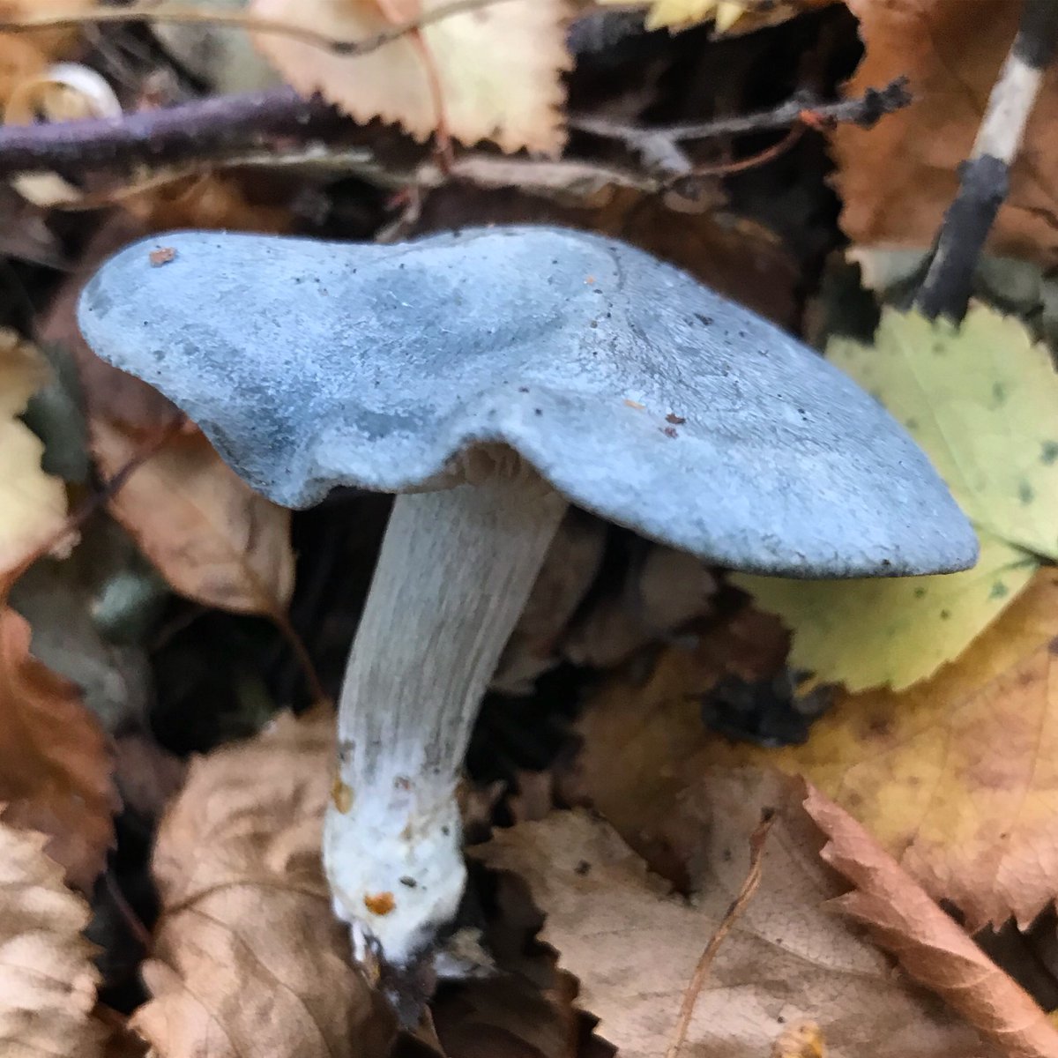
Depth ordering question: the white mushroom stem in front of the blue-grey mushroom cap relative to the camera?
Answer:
No.
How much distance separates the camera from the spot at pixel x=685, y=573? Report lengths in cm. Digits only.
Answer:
12.8
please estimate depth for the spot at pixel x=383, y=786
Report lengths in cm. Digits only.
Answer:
11.2
